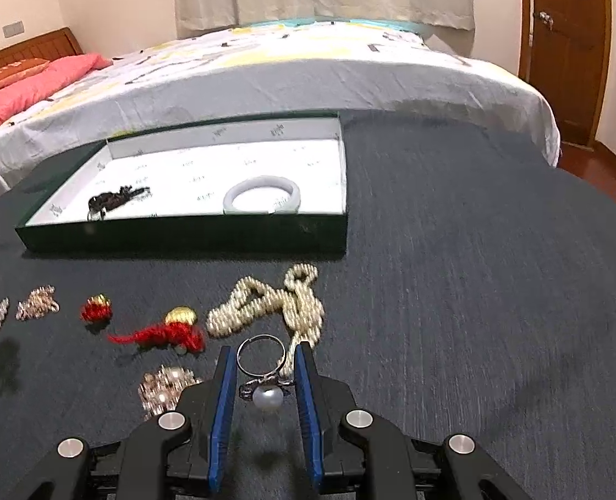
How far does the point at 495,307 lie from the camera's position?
19.9cm

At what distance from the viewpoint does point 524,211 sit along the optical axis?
0.283m

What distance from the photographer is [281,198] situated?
0.987 ft

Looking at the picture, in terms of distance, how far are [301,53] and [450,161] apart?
386 mm

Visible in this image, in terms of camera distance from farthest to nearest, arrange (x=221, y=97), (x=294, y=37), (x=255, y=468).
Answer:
1. (x=294, y=37)
2. (x=221, y=97)
3. (x=255, y=468)

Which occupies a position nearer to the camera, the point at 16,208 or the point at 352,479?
the point at 352,479

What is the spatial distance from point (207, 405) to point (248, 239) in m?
0.168

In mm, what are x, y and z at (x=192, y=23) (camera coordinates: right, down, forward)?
(-612, -1334, 1548)

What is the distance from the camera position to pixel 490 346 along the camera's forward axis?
0.583ft

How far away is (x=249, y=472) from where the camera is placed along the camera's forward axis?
132 mm

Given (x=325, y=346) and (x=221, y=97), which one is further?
(x=221, y=97)

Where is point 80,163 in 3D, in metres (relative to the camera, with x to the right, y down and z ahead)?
(-0.294, -0.121, 0.360)

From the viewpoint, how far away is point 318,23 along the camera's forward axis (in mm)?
1529

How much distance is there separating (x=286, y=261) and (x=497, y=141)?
0.410m

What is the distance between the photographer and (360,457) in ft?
0.215

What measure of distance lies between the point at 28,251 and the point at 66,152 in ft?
1.286

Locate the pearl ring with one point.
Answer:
(262, 377)

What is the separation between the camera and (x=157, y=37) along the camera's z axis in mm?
1640
